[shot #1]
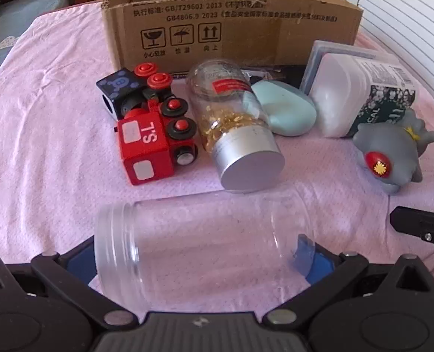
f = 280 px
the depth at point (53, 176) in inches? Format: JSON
{"answer_in": 6.9}
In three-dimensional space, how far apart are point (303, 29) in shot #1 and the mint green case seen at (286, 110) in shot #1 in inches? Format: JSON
{"answer_in": 4.0}
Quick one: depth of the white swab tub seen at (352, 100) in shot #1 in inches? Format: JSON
{"answer_in": 6.8}
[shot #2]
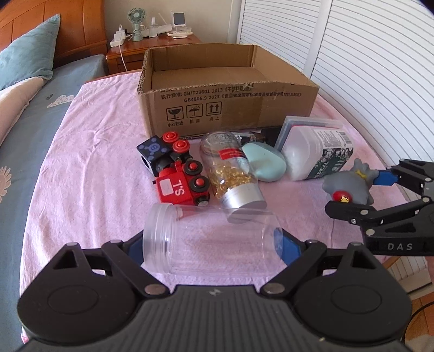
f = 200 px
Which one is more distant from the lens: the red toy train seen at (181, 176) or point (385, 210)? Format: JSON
{"answer": "red toy train seen at (181, 176)"}
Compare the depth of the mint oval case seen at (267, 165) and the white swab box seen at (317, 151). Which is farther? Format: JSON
{"answer": "mint oval case"}
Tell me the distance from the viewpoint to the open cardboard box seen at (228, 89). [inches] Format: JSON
{"answer_in": 8.8}
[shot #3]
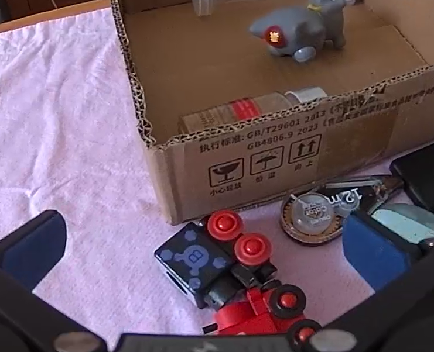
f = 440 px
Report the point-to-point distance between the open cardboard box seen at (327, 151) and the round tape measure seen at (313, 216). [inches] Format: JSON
{"answer_in": 1.6}
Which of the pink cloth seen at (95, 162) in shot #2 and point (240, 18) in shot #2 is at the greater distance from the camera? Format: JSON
{"answer": "point (240, 18) in shot #2"}
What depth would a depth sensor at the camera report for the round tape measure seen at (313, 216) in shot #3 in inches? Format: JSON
{"answer_in": 10.3}
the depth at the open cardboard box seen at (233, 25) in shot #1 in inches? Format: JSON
{"answer_in": 8.4}
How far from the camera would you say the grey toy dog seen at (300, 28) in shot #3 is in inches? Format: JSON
{"answer_in": 11.7}
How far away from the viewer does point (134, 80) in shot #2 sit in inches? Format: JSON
{"answer_in": 15.2}
